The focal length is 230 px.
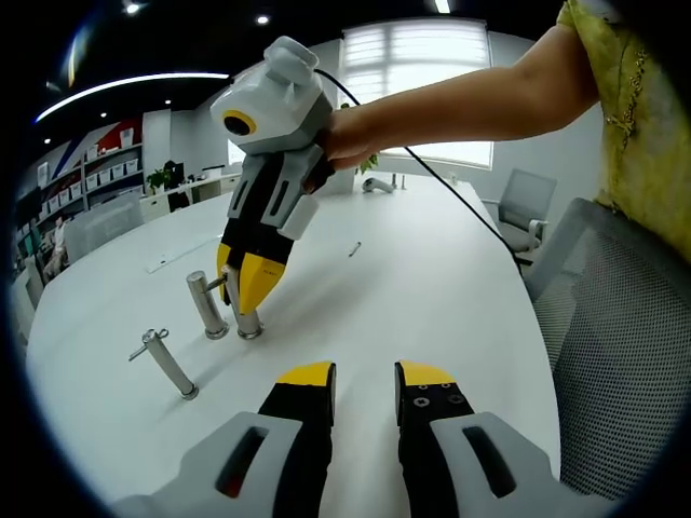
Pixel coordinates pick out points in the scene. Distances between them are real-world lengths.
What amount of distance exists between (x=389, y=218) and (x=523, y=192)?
1559 mm

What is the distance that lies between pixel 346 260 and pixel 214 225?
1.374 feet

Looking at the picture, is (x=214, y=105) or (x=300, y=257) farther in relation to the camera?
(x=300, y=257)

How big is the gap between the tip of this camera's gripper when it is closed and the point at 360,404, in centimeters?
4.3

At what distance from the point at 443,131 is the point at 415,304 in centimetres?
18.0

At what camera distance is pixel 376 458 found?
99mm

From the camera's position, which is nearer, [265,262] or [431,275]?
[265,262]

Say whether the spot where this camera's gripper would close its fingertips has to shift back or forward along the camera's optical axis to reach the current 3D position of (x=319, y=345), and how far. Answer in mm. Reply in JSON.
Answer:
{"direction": "forward", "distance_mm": 68}

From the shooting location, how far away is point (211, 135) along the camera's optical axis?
3.230m

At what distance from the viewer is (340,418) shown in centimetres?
12.5

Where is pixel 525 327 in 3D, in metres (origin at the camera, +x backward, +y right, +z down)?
(-0.194, 0.178, 0.070)

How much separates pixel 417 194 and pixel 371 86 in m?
2.041

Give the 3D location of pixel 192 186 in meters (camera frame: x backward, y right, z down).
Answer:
(-2.321, -2.267, -1.040)

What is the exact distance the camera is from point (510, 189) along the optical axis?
4.966 ft

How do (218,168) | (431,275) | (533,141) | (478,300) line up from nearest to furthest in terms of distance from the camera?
(478,300) → (431,275) → (533,141) → (218,168)

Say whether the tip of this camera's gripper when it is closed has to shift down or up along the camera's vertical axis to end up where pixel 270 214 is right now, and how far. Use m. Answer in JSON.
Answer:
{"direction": "up", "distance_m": 0.092}

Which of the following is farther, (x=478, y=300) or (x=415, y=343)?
(x=478, y=300)

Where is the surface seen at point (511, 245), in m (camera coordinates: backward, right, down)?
(-1.205, 0.938, -0.112)

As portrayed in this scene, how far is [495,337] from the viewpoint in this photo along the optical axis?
18.7 cm

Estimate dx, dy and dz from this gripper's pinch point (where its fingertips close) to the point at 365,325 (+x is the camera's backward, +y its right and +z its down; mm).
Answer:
(-94, 0, 0)

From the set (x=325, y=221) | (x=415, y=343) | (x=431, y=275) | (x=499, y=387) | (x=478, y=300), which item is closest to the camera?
(x=499, y=387)

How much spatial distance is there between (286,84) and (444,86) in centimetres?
14.2

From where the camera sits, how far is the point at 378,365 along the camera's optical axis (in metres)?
0.167

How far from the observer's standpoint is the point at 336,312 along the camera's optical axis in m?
0.226

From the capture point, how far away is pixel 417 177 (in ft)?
5.193

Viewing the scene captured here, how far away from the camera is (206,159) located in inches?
137.25

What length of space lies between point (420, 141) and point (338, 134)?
0.085 m
